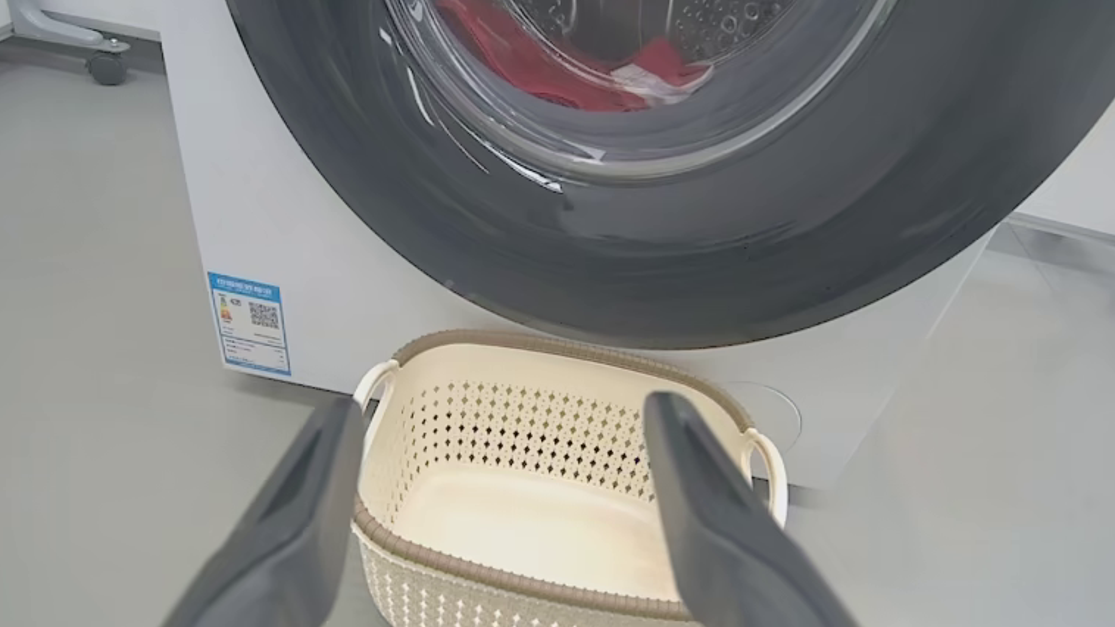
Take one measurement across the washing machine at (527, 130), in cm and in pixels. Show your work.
True size: about 54.8 cm
Endpoints: (178, 130), (1086, 130)
Size in the image = 1086 - 178 = 908 px
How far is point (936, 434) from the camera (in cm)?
76.6
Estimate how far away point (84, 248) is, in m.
0.822
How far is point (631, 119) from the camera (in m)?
0.478
